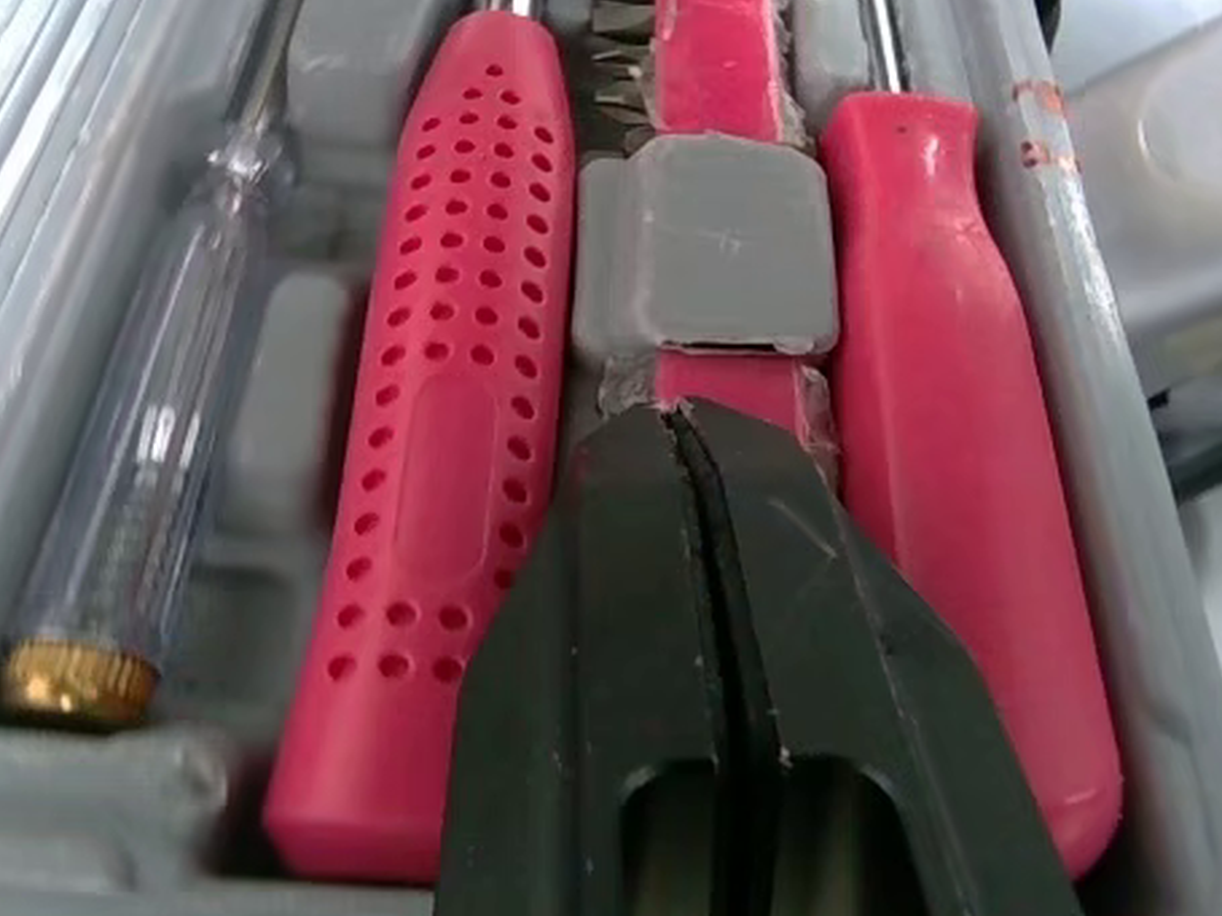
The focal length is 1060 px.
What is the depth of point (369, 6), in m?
0.13
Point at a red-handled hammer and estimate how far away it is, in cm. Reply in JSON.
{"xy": [460, 415], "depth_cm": 9.4}
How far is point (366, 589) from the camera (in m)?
0.09
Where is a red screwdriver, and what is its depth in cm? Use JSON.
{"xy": [946, 388], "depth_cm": 10.3}
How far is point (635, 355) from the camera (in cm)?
10.5
